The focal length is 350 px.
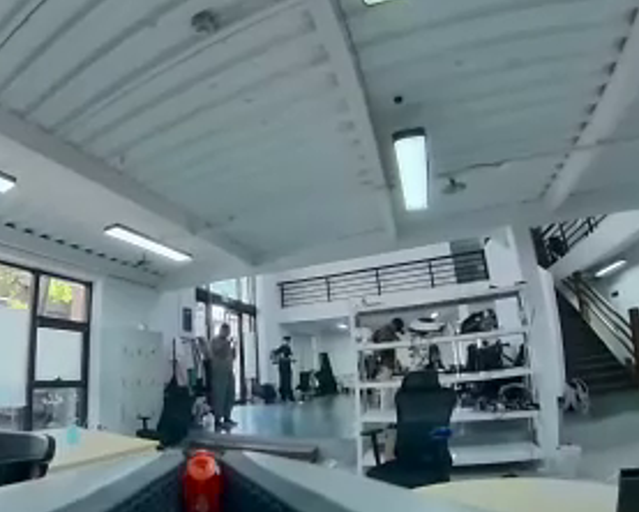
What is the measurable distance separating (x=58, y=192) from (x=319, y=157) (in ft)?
7.452

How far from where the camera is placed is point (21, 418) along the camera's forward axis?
272.9 centimetres

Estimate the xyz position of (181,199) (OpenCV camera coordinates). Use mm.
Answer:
(-1255, -546, 3035)

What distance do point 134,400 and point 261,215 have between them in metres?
2.845

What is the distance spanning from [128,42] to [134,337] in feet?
12.076

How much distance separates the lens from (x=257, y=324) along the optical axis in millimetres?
6371

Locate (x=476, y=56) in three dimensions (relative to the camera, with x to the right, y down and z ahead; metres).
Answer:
(0.980, -1.158, 1.979)

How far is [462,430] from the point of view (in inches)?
168.19

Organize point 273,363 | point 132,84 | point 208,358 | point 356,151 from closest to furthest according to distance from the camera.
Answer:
1. point 132,84
2. point 356,151
3. point 208,358
4. point 273,363

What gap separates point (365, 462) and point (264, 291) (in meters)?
3.679

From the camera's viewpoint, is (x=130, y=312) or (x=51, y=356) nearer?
(x=51, y=356)

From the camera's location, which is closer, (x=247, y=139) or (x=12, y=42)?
(x=12, y=42)

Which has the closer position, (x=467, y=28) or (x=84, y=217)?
(x=467, y=28)

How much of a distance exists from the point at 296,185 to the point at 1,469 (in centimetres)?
308.0

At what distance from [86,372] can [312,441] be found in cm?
320.3

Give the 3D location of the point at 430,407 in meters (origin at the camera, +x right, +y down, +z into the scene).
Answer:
(0.877, 1.107, 2.579)

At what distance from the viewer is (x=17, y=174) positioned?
2.043 m

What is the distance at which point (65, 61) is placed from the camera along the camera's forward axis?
1.363m

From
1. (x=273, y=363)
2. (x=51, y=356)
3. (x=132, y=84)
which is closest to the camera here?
(x=132, y=84)

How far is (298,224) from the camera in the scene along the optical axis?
4038mm

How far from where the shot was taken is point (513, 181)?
3614mm

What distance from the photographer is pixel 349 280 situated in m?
6.946

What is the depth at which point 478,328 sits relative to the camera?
143.22 inches
